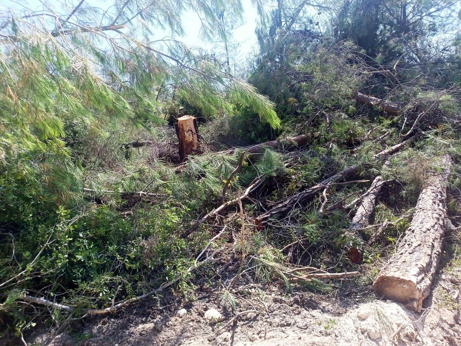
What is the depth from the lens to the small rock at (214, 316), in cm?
262.1
